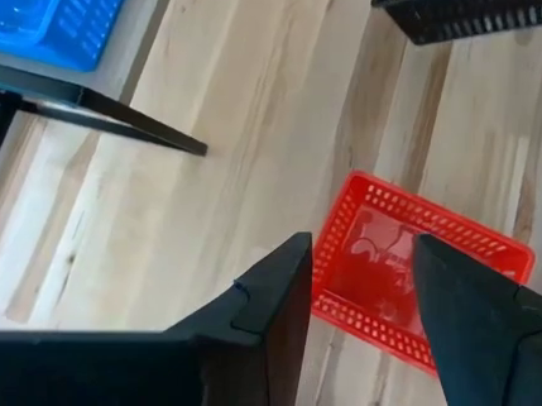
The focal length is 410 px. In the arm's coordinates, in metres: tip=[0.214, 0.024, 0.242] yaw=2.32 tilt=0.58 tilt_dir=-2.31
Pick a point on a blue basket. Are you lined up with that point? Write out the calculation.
Blue basket: at (22, 3)
Going straight down, the gripper lands at: (362, 270)
Offset right in the picture ≈ -0.214 m
Offset up in the picture ≈ 0.165 m
Picture right, in the arm's axes = (cos(yaw), sin(yaw)) = (cos(2.32), sin(2.32)) = (-0.681, 0.732)
Picture up, in the arm's axes = (-sin(yaw), cos(yaw)) = (-0.732, -0.681)
Move = offset right × picture right + offset up × picture up = -0.214 × (-0.681, 0.732) + 0.165 × (-0.732, -0.681) = (0.025, -0.269) m
Goal = tip + move = (0.214, 0.024) + (0.025, -0.269) = (0.239, -0.245) m
Length of the move = √(0.025² + (-0.269)²) = 0.270 m
Lined up (within 0.02 m)? 0.270 ≥ 0.02, so no
